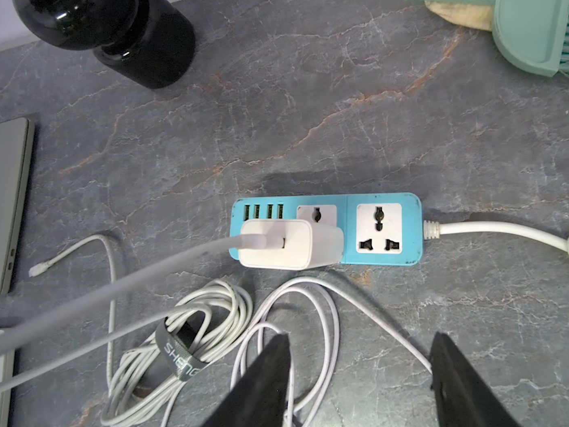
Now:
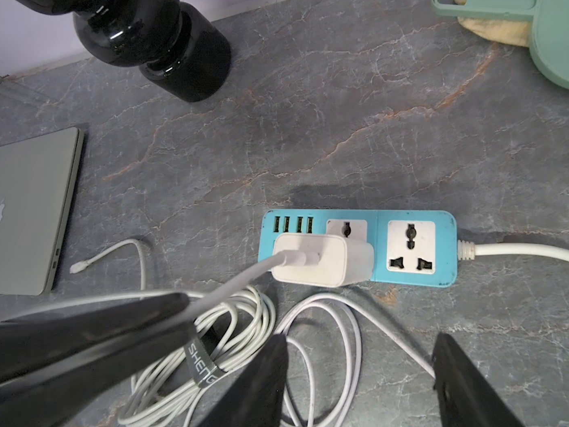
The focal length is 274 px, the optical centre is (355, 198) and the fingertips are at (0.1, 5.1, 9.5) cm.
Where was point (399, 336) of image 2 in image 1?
[376, 314]
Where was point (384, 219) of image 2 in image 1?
[353, 203]
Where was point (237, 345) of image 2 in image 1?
[215, 338]
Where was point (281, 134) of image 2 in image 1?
[251, 121]
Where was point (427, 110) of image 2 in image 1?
[397, 94]
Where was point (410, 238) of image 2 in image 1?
[378, 220]
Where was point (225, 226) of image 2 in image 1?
[197, 217]
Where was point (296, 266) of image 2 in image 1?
[258, 249]
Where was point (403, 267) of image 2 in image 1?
[372, 249]
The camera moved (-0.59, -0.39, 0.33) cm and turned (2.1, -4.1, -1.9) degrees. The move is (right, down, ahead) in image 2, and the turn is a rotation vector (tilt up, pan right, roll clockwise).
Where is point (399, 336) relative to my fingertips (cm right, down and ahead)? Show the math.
Match in image 1: (376, 314)
Lens distortion: small
Without the rotation = (376, 314) rotated by (-2.1, 4.1, 1.9) degrees = (392, 328)
Shift in y = 328 - 336 = -8 px, too small to triangulate
Depth ~ 21.2 cm
Right of the camera ~ 3.4 cm
Down from the camera ~ 10.0 cm
From the fingertips = (right, down, depth) - fingertips = (3.4, 10.0, 21.2) - (0.1, 5.1, 9.5) = (3.3, 4.9, 11.7) cm
Between the fingers? no
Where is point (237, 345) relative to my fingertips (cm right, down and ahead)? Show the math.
Match in image 1: (215, 338)
Lens distortion: small
Without the rotation = (215, 338) rotated by (-2.1, 4.1, 1.9) degrees = (232, 342)
Shift in x = 232 - 237 = -5 px, too small to triangulate
Depth ~ 24.0 cm
Right of the camera ~ -10.4 cm
Down from the camera ~ 12.1 cm
From the fingertips = (right, down, depth) - fingertips = (-10.4, 12.1, 24.0) - (0.1, 5.1, 9.5) = (-10.5, 7.0, 14.5) cm
Between the fingers? no
